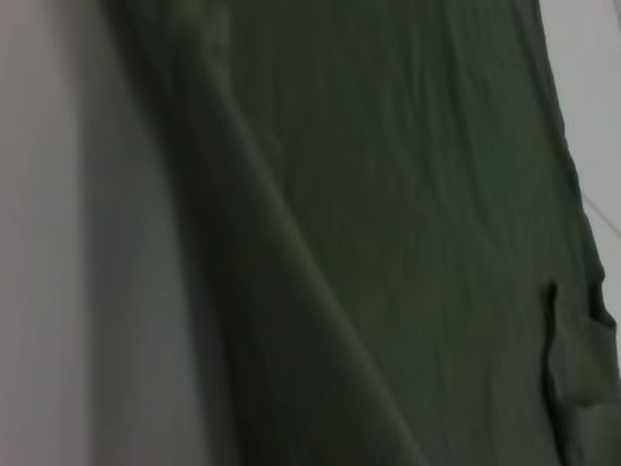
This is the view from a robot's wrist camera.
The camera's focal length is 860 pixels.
[request] Need depth of the shirt located at (389, 234) from the camera. Measure in inches. Reply in plain English.
[reply] Its depth is about 15 inches.
[request] For point (280, 263) and point (327, 2), which is farther from the camera? Reply in plain English.
[reply] Looks like point (327, 2).
[request] camera to point (49, 271) distance pls
Measure in inches. Reply in plain English.
[reply] Close to 9 inches.
[request] Tell me whether point (248, 41) is closer to the camera than point (521, 280). Yes or no?
[reply] Yes.
[request] What is the distance between point (521, 280) and the shirt located at (389, 234), measured point to point in inches? Reply in plain English.
[reply] I get 6 inches.
[request] Point (427, 230) is how far from the camera in inches? Reply in plain English.
[reply] The camera is 16 inches from point (427, 230).
[request] How far does the camera sit from point (476, 461) in inches? Reply in plain English.
[reply] Close to 15 inches.
